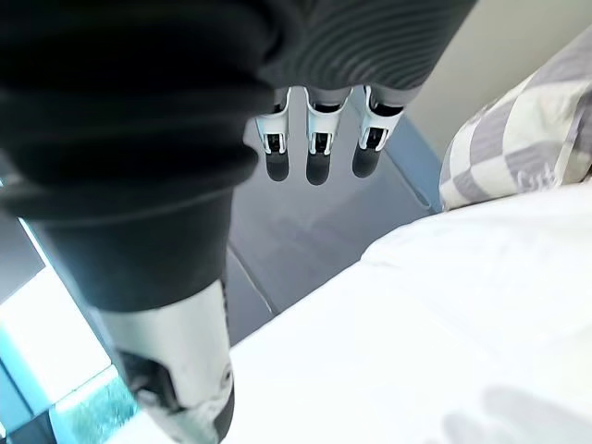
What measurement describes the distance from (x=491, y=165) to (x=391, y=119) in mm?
512

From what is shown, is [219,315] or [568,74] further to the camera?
[568,74]

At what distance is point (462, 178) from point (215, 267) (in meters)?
0.671

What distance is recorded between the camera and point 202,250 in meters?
0.065

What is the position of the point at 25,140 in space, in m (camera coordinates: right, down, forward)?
(-0.043, -0.015, 0.045)

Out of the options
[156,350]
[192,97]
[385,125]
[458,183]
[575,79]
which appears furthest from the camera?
[458,183]

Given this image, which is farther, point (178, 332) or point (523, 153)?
point (523, 153)

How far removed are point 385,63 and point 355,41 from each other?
0.042 feet

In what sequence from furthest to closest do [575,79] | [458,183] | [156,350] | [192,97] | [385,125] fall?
[458,183] → [575,79] → [385,125] → [156,350] → [192,97]

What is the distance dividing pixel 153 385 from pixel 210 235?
1.71 inches

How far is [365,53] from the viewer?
6.4 centimetres

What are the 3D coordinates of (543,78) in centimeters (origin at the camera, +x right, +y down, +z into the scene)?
(40.1, -24.4, 43.1)

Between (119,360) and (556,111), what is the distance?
583 millimetres

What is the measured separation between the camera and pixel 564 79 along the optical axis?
39.7 centimetres

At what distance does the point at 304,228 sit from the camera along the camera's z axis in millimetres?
1145

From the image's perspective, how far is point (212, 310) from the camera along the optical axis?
75mm

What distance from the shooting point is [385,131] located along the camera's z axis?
0.458 ft

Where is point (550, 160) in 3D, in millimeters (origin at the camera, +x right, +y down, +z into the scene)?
(386, -107, 407)

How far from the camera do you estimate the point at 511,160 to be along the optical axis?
18.53 inches

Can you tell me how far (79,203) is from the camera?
1.97 inches

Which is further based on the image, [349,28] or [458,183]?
[458,183]

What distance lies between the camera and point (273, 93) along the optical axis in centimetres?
6.0

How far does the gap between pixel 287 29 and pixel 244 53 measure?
11 mm
